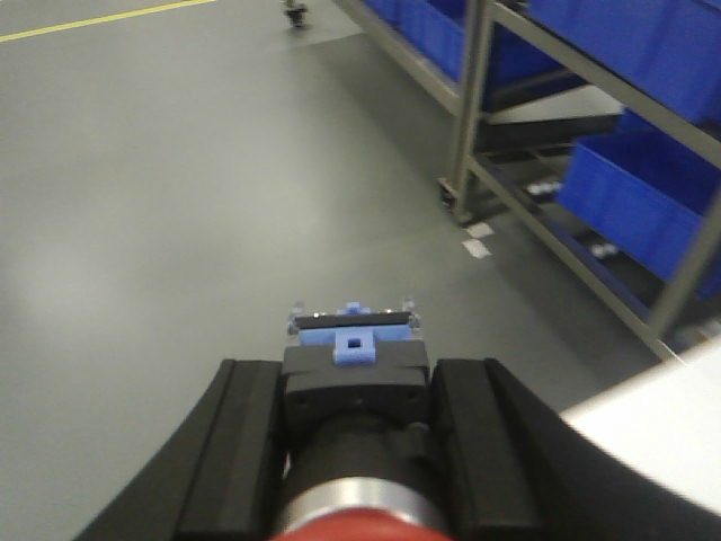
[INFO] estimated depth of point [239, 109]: 218.5 cm
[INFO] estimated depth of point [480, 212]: 175.5 cm
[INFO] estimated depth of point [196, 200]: 182.3 cm
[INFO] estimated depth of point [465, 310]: 149.3 cm
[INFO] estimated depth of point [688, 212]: 110.4 cm
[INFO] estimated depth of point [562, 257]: 128.2 cm
